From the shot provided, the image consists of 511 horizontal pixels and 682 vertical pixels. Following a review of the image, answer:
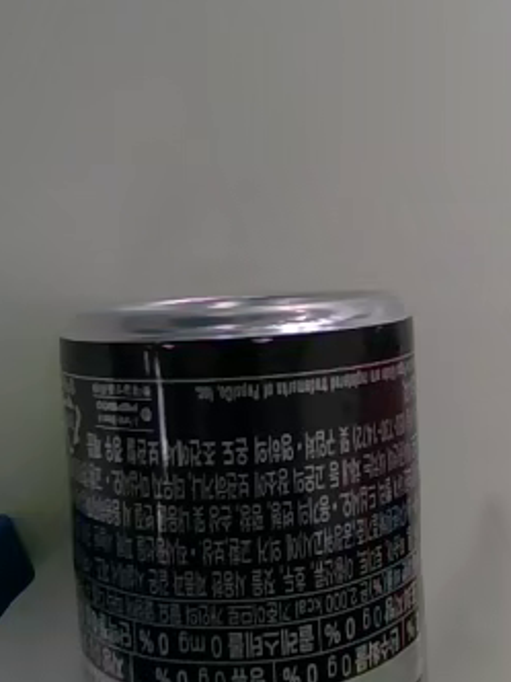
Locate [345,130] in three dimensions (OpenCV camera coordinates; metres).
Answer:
(0.018, -0.042, 0.158)

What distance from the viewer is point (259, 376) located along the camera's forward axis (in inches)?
4.10

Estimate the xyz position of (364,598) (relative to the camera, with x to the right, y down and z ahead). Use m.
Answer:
(0.015, 0.034, 0.109)

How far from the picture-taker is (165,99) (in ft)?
0.471

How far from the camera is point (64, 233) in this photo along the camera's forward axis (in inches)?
5.46

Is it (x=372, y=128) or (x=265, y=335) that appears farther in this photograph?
(x=372, y=128)

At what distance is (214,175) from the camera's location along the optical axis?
0.485 feet

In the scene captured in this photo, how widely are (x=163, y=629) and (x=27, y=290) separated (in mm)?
61

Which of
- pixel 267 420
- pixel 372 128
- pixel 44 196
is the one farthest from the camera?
pixel 372 128

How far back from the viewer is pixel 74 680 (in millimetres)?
145

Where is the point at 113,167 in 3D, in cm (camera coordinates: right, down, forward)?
(-2.5, -3.0, 14.1)

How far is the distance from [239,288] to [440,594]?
80mm

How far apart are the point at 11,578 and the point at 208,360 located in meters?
0.058

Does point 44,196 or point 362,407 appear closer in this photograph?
point 362,407

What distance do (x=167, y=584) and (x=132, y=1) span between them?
98mm

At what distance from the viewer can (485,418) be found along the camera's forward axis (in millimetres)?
175

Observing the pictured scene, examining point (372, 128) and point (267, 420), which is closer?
point (267, 420)

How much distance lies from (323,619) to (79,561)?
3.7 centimetres

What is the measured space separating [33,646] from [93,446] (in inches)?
1.97

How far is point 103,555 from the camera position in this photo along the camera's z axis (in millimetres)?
112

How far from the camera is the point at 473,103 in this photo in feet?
0.553

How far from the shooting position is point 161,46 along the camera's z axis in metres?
0.143

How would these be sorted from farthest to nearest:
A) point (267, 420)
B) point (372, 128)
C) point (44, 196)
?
point (372, 128) > point (44, 196) > point (267, 420)
